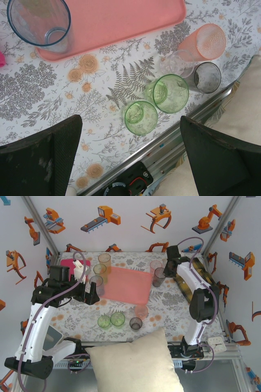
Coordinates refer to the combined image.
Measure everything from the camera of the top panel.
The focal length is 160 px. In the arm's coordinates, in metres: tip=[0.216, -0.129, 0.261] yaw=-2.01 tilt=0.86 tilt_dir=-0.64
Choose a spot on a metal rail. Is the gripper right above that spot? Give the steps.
Metal rail: pixel (163, 143)
Going straight down, the gripper lands at: (109, 102)
Offset right in the picture ≈ 0.151 m
Offset up in the picture ≈ -0.118 m
Picture right, in the arm's axes = (cos(yaw), sin(yaw)) = (cos(-2.01), sin(-2.01)) = (-0.425, -0.905)
Picture up, in the arm's axes = (-sin(yaw), cos(yaw)) = (0.905, -0.425)
Move = offset right * picture right + offset up * picture up = 0.151 * (-0.425, -0.905) + (-0.118) * (0.905, -0.425) = (-0.171, -0.087) m
Goal = tip + move = (0.216, -0.129) + (-0.171, -0.087) = (0.045, -0.216) m
Length of the move = sqrt((-0.171)^2 + (-0.087)^2) = 0.192 m
Lined up (within 0.02 m)? 0.192 >= 0.02, so no
